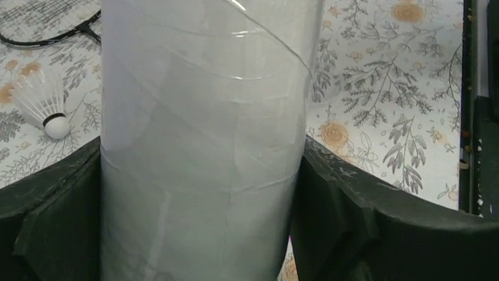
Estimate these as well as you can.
Input: In the camera image, does the white shuttlecock fail to be on the gripper's left?
1: no
2: yes
Output: 1
Input: Suppose the white shuttlecock is slid to the right in the camera's view while the gripper stays still. Relative to the gripper, is the white shuttlecock moving toward it or away from it?
1: away from it
2: toward it
Output: 2
